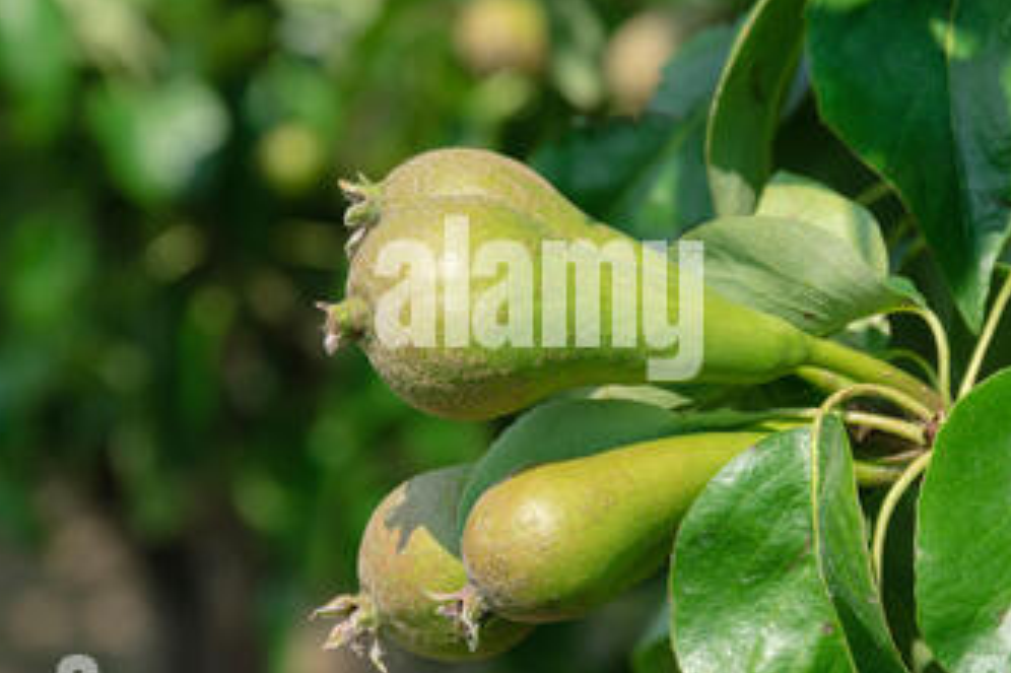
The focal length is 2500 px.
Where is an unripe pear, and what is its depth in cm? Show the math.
Pixel: (534, 345)
Edges: (327, 309), (808, 345)
Size in the image = sqrt((808 - 327)^2 + (345 - 309)^2) = 482 px
True size ≈ 5.7 cm
Depth = focal length * true size / size in the image = 2500 * 5.7 / 482 = 29.6 cm
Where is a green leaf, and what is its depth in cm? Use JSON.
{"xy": [954, 62], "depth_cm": 33.0}
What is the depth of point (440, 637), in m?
0.32
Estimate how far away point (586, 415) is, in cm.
31.3
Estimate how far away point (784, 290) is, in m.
0.32
